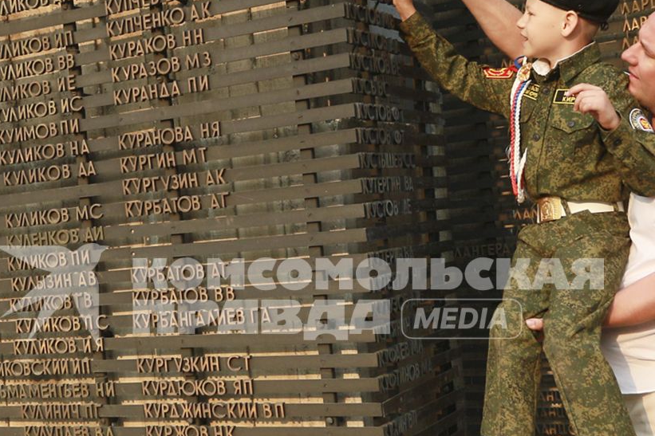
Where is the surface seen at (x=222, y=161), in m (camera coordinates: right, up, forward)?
(-0.41, 0.22, 3.86)

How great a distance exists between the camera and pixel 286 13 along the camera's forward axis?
3674 mm

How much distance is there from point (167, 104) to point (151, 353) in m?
1.01

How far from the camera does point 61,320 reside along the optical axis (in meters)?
4.22

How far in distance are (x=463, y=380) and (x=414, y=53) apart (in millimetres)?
1601

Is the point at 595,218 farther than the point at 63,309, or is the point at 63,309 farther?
the point at 63,309

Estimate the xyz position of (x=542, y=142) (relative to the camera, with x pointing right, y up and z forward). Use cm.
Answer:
(76, 26, 359)

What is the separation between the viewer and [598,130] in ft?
11.4

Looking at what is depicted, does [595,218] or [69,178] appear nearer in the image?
[595,218]

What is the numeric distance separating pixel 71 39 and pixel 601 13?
2086mm

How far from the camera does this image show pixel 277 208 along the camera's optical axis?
3777 millimetres

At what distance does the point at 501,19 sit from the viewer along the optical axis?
4.04 metres

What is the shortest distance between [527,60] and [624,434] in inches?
55.1

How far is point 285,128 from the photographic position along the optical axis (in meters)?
3.75

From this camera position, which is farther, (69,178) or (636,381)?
(69,178)

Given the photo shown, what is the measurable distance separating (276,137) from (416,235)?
0.73 meters

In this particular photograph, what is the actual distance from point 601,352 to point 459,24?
2512 millimetres

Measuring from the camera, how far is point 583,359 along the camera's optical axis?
3363mm

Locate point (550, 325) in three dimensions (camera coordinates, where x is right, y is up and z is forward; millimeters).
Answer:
(774, -376, 3445)

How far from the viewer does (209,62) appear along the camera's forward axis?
12.6 ft

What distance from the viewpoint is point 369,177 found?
3.69 meters
